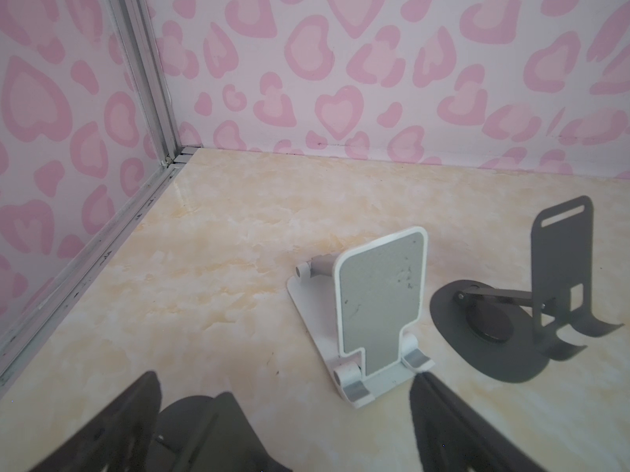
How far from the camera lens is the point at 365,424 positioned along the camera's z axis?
17.7cm

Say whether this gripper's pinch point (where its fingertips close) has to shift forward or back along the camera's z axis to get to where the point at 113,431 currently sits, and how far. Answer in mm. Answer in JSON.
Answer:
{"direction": "back", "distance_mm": 32}

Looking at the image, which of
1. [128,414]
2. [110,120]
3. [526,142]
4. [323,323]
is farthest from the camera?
[526,142]

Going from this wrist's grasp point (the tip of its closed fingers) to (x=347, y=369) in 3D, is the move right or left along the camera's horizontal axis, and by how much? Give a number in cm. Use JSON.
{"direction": "right", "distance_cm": 3.3}

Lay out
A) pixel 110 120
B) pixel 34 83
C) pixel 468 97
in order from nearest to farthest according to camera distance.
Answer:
1. pixel 34 83
2. pixel 110 120
3. pixel 468 97

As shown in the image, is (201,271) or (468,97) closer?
(201,271)

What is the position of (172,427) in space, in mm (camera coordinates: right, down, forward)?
(-92, 116, 160)

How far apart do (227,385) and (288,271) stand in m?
0.108

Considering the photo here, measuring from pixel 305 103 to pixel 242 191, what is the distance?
6.83 inches

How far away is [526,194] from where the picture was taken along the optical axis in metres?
0.388

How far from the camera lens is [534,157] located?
0.455 meters

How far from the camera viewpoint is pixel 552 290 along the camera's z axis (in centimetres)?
18.3

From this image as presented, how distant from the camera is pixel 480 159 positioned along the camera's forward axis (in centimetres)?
46.0

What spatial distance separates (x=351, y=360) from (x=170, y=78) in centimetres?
45.8

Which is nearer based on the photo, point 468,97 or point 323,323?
point 323,323

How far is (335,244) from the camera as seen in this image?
291 millimetres

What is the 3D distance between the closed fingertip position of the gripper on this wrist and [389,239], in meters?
0.093

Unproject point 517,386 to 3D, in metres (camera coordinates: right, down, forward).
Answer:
(0.143, 0.101, 0.207)

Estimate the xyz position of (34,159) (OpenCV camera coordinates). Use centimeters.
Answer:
(-29.3, -7.5, 24.3)

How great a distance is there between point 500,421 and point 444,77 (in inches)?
15.00

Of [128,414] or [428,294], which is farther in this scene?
[428,294]

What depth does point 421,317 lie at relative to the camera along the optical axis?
0.238m

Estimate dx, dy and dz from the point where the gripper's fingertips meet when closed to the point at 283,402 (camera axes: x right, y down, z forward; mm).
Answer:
(-10, 56, 87)

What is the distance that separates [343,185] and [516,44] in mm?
268

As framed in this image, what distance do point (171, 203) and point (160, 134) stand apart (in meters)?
0.180

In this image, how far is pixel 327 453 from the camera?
6.45 inches

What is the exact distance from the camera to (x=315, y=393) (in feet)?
0.610
